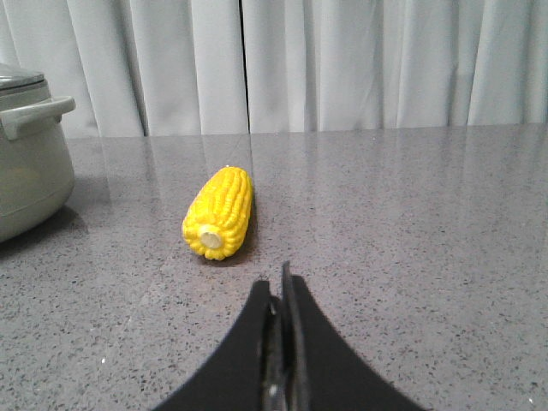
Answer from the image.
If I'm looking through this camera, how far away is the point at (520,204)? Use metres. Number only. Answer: 0.423
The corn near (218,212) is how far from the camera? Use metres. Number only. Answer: 0.332
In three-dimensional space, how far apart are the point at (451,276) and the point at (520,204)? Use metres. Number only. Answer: 0.170
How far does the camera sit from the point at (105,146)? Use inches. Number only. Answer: 29.1
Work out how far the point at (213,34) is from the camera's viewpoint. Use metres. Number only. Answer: 0.722
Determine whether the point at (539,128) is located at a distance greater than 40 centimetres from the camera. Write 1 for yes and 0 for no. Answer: 1
